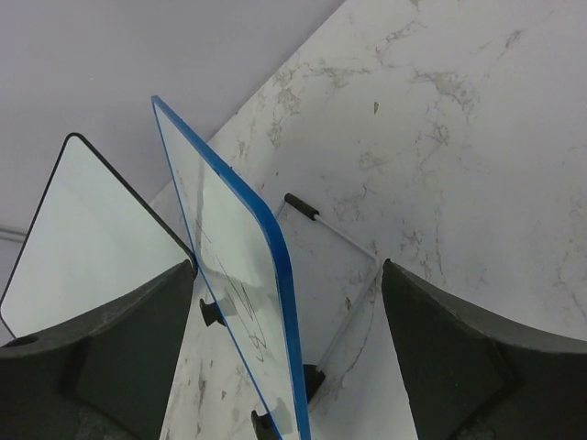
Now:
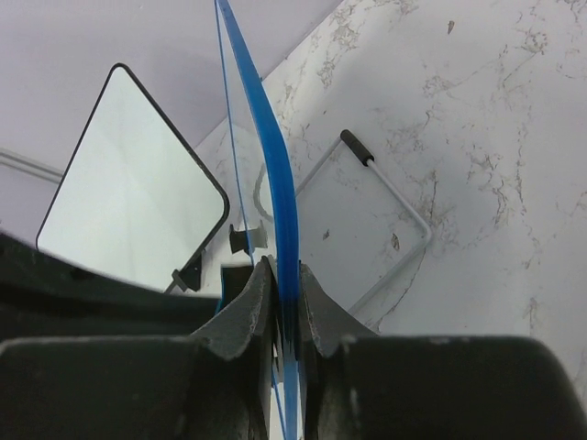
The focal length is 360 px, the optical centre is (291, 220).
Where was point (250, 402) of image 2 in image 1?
on the gripper
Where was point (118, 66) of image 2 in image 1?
[73, 135]
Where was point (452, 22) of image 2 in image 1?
[377, 103]
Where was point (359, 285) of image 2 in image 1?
[322, 343]
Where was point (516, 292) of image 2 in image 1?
hidden
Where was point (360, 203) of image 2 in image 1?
[316, 266]
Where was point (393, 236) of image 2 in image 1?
[347, 298]
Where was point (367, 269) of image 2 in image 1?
[328, 328]
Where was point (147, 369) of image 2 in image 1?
on the gripper
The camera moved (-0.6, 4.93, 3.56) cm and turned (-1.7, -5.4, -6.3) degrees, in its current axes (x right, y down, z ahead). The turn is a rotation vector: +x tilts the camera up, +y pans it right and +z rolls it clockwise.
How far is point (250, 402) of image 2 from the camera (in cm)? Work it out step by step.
Match in image 1: it moves with the camera, so can't triangulate
Depth by eye: about 5.7 cm
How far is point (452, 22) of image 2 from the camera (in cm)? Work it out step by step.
Match in image 1: (377, 103)
Lens distortion: small
Without the rotation = (377, 103) rotated by (1.7, 5.4, 6.3) degrees = (428, 100)
Parallax in y = 100 - 22 = 78 px
Pixels from centre = 100 - 220 = -120 px
Depth = (focal length * move down - pixels from centre * move ahead) / parallax = (360 * 4.93 - (-120) * 3.56) / 78 = (1774.8 - (-427.2)) / 78 = 2202 / 78 = 28.2 cm
